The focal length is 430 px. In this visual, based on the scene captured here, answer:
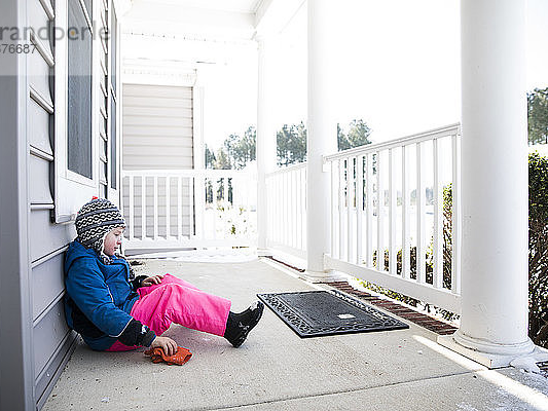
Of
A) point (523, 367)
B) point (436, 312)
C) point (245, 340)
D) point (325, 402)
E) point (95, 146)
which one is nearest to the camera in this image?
point (325, 402)

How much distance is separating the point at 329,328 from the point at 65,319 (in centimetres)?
127

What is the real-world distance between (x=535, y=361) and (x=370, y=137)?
25.0 feet

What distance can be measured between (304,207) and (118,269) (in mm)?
2626

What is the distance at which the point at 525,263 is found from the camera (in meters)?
1.77

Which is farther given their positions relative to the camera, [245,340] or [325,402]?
[245,340]

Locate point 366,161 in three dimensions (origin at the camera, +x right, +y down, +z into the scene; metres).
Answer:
(0.67, -0.31, 3.07)

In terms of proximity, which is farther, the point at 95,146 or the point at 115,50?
the point at 115,50

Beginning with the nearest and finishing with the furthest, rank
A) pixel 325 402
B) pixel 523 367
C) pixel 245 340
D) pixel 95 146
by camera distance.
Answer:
pixel 325 402, pixel 523 367, pixel 245 340, pixel 95 146

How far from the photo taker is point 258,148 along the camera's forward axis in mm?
5529

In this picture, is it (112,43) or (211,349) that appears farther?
(112,43)

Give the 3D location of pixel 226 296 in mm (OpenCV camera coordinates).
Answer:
(-339, 652, 3053)

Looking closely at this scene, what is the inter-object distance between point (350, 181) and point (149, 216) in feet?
14.7

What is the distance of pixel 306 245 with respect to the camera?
3937mm

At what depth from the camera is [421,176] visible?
2.46 meters

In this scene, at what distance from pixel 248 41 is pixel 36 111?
4.66m

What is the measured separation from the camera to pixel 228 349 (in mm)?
1943

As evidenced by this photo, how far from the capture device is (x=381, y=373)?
65.8 inches

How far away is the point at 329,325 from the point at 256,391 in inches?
34.0

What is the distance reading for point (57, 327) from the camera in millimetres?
1648

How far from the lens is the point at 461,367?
1.72 meters

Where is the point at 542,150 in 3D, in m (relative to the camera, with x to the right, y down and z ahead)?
(1.72, -0.35, 2.75)

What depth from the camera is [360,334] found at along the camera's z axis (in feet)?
7.09
